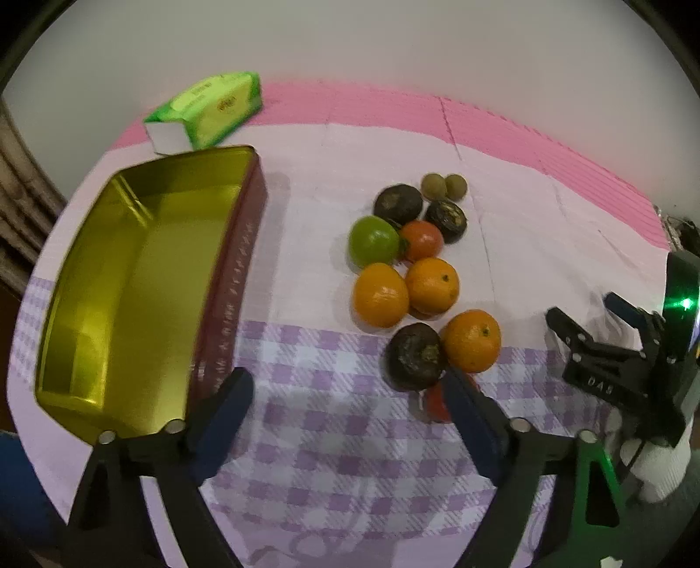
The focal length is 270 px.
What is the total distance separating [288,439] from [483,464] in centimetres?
12.1

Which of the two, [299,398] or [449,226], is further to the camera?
[449,226]

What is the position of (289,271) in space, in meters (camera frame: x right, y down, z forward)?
(-0.043, -0.018, 0.195)

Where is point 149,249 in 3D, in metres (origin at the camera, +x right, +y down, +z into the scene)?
(-0.184, -0.044, 0.197)

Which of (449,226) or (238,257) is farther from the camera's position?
(449,226)

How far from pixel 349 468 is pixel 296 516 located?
49mm

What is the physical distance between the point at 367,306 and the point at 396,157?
0.602 feet

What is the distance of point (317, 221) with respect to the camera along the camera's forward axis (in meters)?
0.214

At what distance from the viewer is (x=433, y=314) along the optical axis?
0.173 m

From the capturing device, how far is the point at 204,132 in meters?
0.230

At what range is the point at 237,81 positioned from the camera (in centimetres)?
23.1

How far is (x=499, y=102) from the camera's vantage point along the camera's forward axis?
0.309 metres

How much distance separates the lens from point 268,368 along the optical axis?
6.52 inches

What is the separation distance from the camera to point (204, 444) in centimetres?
6.2

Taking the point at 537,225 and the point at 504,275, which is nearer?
the point at 504,275

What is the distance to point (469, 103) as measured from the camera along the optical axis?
1.076ft

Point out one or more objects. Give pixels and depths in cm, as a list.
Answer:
- empty gold tin [131,284]: 18.3 cm
- red tomato [421,240]: 18.2 cm
- green tissue pack [210,109]: 21.8 cm
- green fruit [374,242]: 17.3 cm

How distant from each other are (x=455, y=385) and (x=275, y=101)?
1.361 feet
